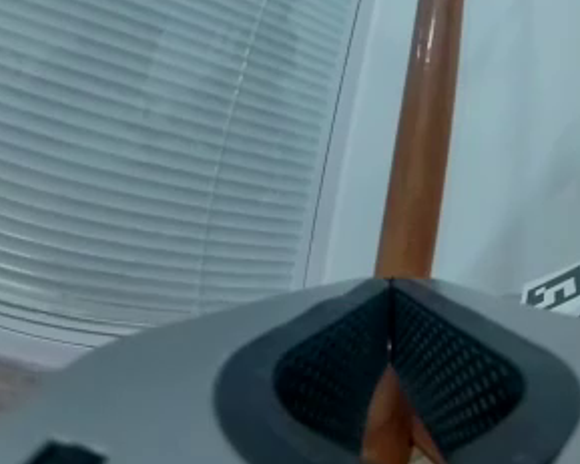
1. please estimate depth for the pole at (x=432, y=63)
The pole at (x=432, y=63) lies at roughly 12.6 centimetres from the camera.
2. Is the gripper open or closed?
Closed around the brown pole
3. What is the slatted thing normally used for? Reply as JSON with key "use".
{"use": "covering a window to block light and give privacy"}
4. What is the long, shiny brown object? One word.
Pole
